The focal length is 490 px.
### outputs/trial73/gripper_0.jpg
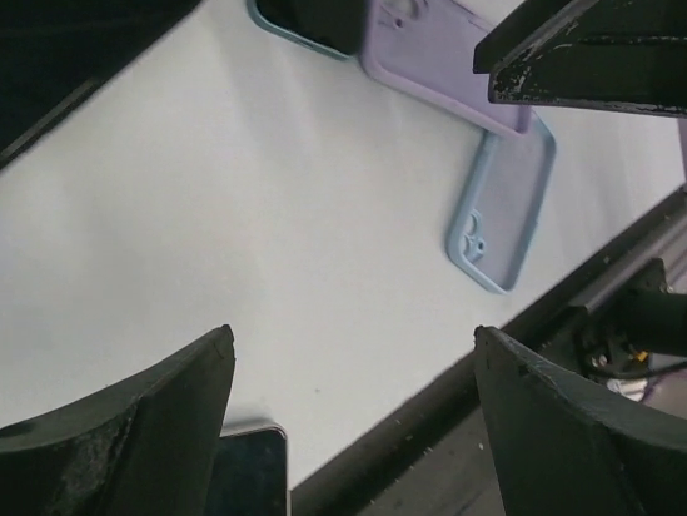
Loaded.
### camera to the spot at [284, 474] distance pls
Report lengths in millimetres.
257 millimeters

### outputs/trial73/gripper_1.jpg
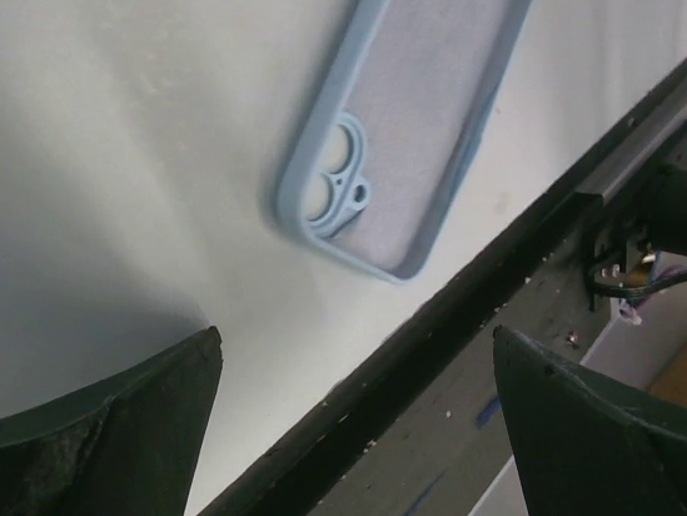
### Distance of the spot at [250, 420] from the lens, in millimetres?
171 millimeters

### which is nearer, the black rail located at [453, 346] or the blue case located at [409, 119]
The blue case

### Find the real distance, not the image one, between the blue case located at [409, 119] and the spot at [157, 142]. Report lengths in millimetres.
97 millimeters

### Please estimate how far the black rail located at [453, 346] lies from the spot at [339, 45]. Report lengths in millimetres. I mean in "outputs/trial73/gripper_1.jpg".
156 millimeters

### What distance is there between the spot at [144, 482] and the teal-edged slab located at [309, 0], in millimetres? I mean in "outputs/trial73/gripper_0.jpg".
257 millimeters

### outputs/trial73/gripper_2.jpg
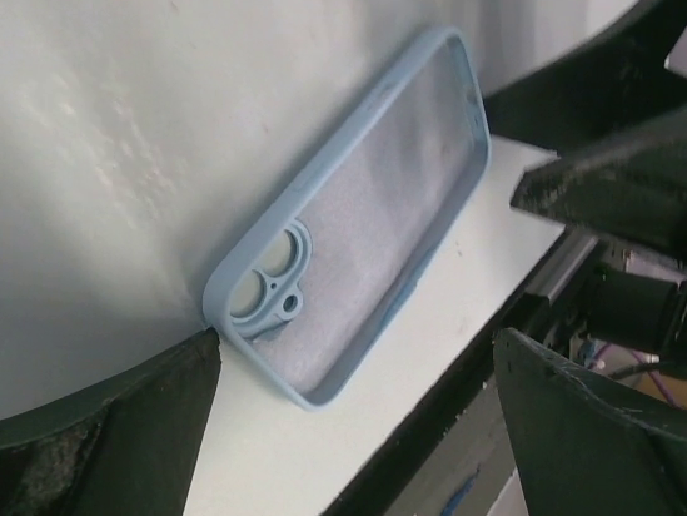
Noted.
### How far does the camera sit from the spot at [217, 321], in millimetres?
149 millimeters

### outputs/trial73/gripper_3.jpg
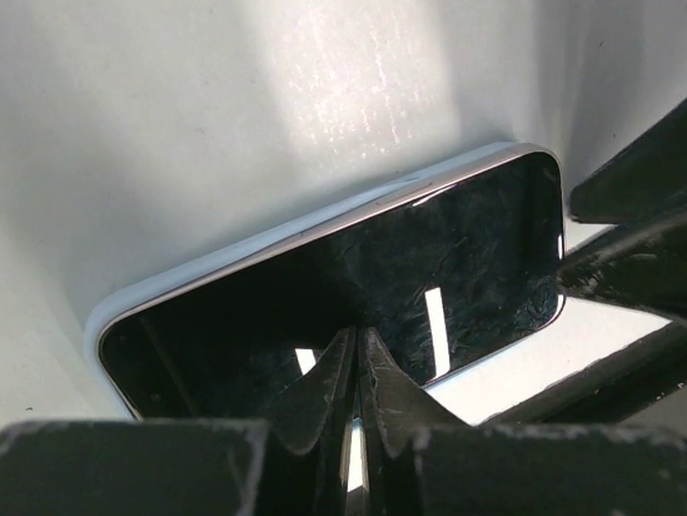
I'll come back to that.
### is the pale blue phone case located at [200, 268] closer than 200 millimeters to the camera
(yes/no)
Yes

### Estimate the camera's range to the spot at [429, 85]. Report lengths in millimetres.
147 millimeters

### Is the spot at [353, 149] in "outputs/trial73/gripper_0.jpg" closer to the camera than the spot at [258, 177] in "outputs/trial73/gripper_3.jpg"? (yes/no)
No

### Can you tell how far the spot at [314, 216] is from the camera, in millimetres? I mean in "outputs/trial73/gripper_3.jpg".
146 millimeters

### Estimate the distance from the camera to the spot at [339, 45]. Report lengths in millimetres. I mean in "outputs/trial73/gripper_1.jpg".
158 millimeters

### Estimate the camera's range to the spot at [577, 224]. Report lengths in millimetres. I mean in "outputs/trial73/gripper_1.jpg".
307 millimeters

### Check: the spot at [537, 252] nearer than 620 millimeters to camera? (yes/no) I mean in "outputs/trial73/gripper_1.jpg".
Yes

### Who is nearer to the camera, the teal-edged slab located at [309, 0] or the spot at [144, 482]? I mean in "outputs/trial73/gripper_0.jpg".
The spot at [144, 482]

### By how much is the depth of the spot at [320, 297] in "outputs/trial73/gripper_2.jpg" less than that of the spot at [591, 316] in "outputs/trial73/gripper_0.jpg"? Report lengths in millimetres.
273 millimeters

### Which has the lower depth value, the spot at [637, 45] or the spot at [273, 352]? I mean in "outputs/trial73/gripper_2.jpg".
The spot at [273, 352]

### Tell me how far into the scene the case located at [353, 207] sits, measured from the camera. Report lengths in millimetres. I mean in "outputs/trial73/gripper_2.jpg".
188 millimeters

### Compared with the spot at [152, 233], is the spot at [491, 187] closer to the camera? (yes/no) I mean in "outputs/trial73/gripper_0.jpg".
No

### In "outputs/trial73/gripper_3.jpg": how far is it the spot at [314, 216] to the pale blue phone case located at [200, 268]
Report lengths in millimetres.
36 millimeters

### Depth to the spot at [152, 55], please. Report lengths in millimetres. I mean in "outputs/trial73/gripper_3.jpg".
121 millimeters

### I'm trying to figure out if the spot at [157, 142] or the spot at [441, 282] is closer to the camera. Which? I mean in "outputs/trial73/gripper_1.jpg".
The spot at [157, 142]

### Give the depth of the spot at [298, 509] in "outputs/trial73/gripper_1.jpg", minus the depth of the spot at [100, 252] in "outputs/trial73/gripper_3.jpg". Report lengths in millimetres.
68 millimeters

